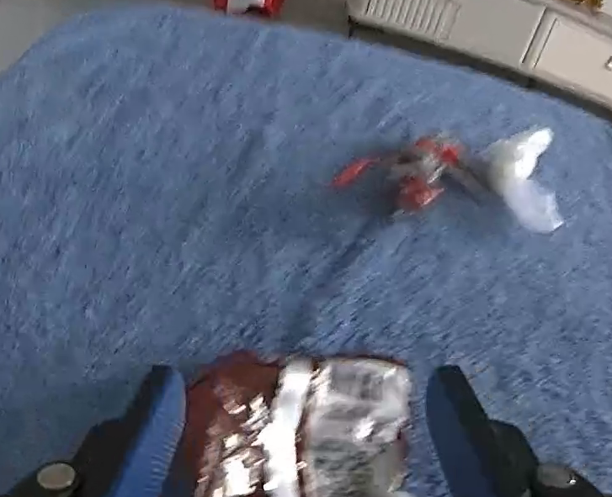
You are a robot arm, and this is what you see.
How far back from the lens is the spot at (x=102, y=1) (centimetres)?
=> 165.0 cm
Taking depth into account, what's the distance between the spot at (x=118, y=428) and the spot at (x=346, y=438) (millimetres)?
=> 115 mm
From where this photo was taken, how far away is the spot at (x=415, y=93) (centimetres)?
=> 43.4 cm
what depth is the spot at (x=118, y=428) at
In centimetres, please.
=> 8.7 cm
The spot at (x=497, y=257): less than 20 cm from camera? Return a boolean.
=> false
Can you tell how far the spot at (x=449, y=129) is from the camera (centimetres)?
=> 40.1 cm
